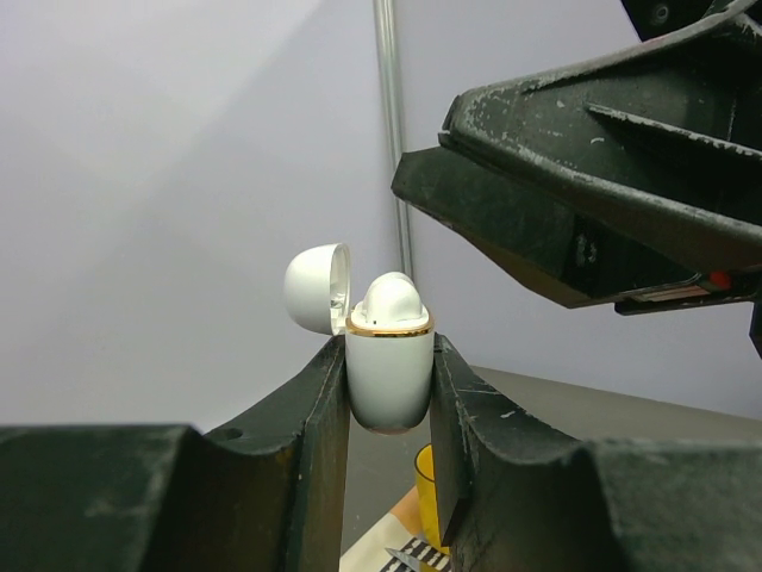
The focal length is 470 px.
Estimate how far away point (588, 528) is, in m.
0.033
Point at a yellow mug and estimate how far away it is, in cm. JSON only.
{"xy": [426, 497], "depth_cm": 45.7}
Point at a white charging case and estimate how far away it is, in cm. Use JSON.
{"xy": [387, 330], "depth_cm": 11.2}
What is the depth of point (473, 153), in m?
0.107
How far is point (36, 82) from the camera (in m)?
0.584
